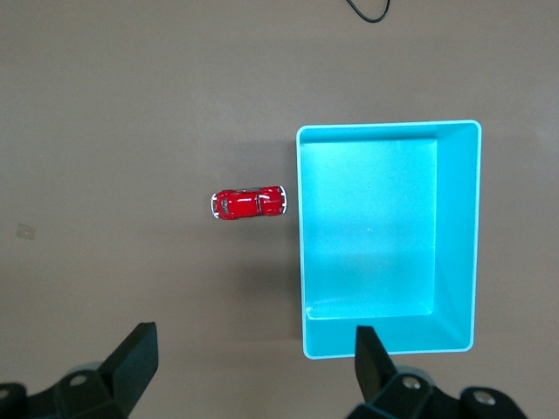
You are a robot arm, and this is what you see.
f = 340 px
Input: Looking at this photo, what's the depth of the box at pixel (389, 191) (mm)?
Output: 541
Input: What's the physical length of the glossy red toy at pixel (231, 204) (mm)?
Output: 117
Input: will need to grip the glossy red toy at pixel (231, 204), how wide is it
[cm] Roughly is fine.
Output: 4
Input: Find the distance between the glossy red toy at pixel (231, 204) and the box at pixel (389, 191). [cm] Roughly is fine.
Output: 25
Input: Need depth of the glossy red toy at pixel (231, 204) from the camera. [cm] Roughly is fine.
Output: 50
